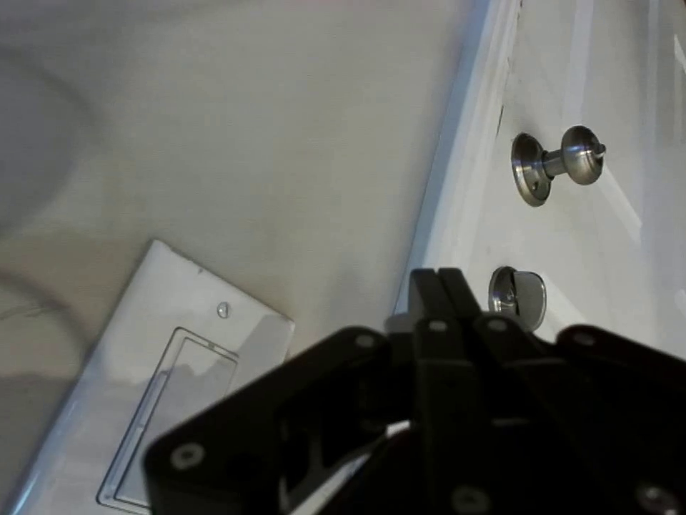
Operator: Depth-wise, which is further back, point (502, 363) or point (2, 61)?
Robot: point (2, 61)
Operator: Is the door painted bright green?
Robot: No, the door is white.
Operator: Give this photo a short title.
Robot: Gripper near a door and wall plate
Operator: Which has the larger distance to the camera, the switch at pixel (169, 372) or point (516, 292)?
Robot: point (516, 292)
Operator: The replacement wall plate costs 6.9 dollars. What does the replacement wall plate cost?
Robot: It costs 6.9 dollars.
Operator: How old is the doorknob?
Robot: I can't tell the doorknob's age from the photo.
